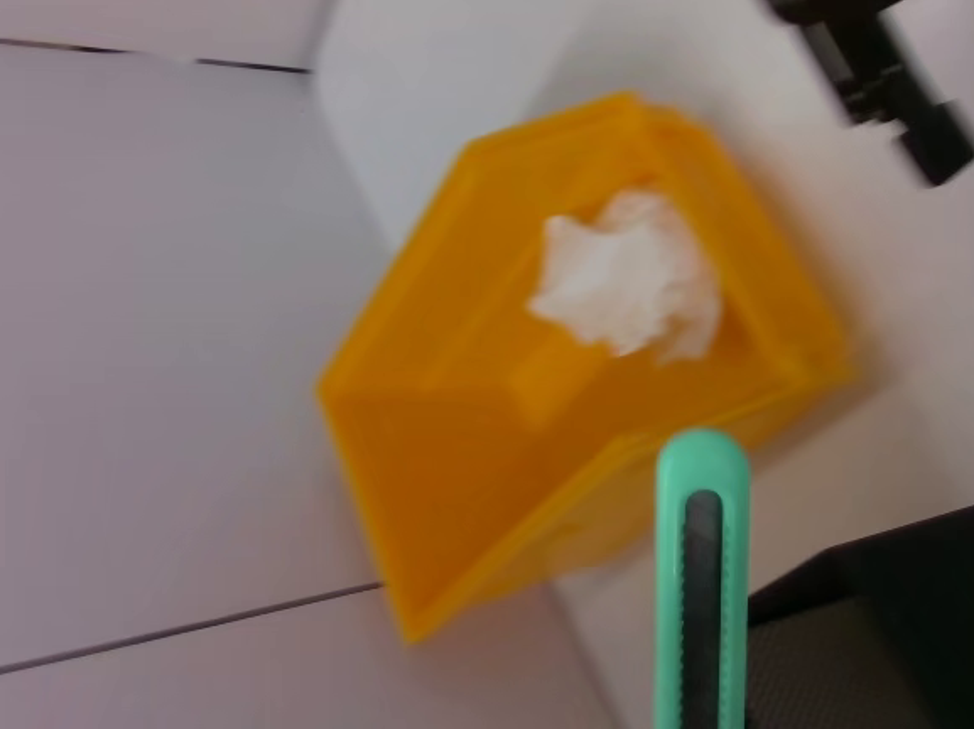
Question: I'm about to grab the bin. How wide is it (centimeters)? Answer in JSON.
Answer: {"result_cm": 15.2}

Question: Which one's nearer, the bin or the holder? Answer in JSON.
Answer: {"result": "holder"}

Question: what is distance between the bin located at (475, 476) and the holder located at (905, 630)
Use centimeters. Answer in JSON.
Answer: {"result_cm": 27.2}

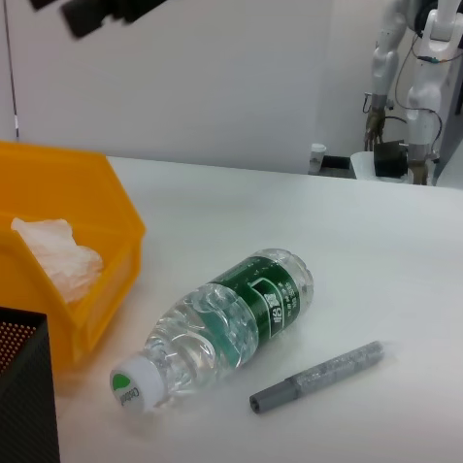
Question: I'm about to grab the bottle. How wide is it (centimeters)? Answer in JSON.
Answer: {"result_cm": 5.9}

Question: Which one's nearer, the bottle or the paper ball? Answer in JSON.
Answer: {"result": "bottle"}

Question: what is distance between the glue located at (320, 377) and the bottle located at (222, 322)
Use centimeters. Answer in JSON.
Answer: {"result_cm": 8.0}

